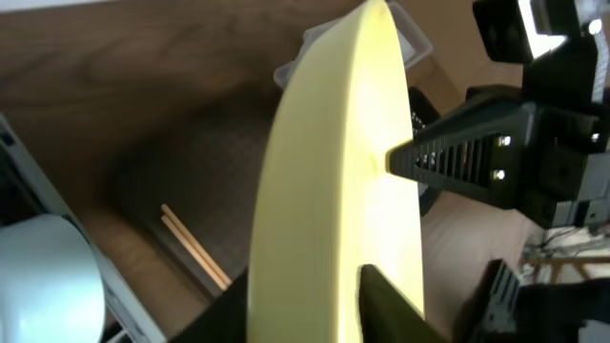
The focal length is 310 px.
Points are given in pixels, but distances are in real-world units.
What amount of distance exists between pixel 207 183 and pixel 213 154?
4.3cm

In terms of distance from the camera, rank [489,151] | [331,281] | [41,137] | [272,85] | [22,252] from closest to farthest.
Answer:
[331,281]
[489,151]
[22,252]
[41,137]
[272,85]

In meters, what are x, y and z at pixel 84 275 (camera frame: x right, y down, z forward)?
(-0.151, 0.070, 0.207)

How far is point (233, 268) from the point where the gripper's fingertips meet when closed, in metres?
0.305

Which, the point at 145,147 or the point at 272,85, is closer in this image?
the point at 145,147

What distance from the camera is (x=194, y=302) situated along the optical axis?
1.115 ft

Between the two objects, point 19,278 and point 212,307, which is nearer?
point 212,307

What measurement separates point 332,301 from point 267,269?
1.6 cm

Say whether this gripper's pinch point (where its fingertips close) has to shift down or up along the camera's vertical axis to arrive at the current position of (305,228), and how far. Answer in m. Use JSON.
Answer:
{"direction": "up", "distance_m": 0.021}

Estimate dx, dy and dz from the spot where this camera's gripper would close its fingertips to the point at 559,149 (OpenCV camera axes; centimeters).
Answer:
(13.4, -4.6, 6.6)

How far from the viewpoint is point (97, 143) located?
0.356 metres

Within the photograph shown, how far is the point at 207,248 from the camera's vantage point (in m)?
0.369

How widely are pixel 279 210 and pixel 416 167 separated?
0.140 metres

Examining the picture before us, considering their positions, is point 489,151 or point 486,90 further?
point 486,90

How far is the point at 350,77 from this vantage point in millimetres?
80

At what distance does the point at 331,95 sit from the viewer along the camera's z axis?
0.079 metres

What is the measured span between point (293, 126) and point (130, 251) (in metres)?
0.324

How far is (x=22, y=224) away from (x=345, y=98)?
263 millimetres

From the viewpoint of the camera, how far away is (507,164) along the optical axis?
0.176 m

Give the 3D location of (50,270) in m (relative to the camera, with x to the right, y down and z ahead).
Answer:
(-0.166, 0.063, 0.198)

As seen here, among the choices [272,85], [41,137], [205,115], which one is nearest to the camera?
[41,137]

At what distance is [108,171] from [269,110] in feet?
0.802

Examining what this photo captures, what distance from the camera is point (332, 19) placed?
69.7 cm

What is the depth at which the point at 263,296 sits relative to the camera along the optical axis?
0.218 ft

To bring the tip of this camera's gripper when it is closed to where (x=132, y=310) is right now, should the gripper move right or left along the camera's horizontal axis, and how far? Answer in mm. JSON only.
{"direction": "left", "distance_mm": 130}

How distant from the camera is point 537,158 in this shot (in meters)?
0.174

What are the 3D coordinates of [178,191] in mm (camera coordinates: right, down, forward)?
(-158, 23, 379)
